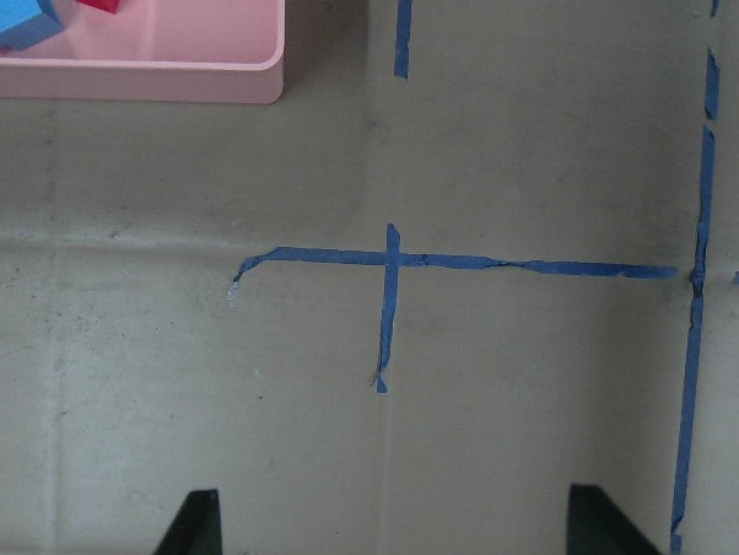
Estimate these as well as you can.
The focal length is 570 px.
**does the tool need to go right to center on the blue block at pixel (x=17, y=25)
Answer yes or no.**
no

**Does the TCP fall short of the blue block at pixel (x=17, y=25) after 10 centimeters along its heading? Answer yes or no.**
yes

